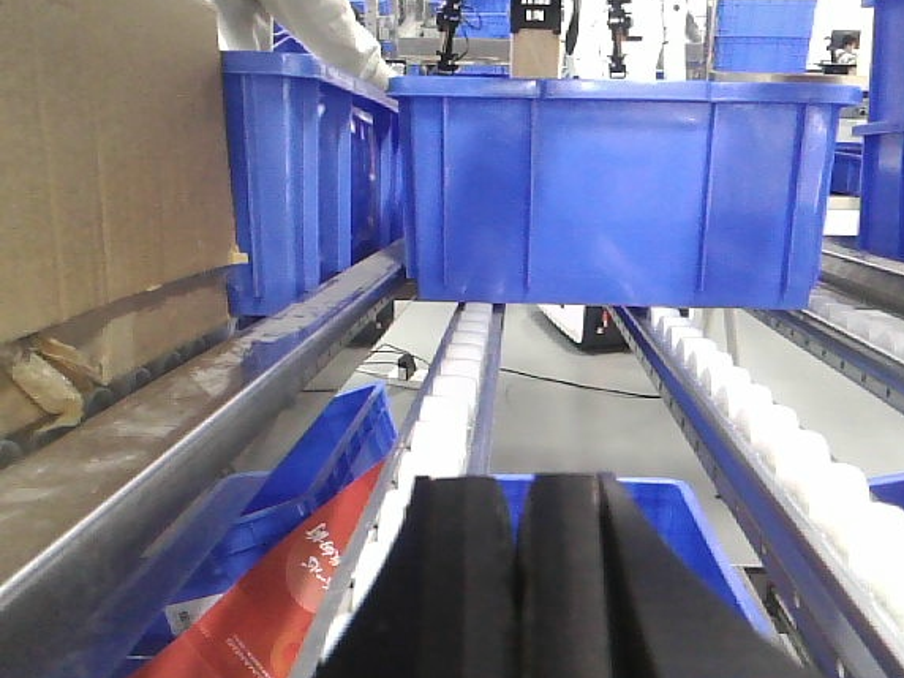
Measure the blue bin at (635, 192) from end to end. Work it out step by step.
True size ≈ 32.1 cm
Edge pixels: (403, 188), (825, 196)
Size in pixels = √((825 - 403)² + (196 - 188)²) = 422 px
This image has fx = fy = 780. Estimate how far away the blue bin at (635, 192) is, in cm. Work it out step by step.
Depth = focal length · true size / size in pixels = 780 · 32.1 / 422 = 59.3 cm
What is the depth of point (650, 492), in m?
0.931
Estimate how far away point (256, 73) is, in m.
0.484
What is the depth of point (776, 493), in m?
0.311
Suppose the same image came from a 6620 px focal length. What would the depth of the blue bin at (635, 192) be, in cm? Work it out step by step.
Depth = focal length · true size / size in pixels = 6620 · 32.1 / 422 = 503.6 cm
